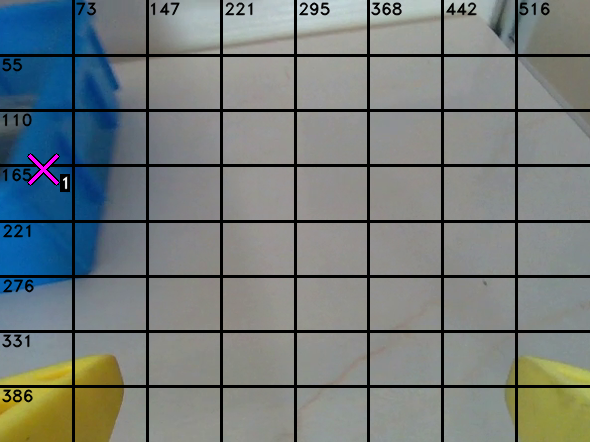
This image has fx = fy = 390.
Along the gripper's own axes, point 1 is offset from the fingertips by fifteen centimetres to the left, one centimetre up and fourteen centimetres forward.
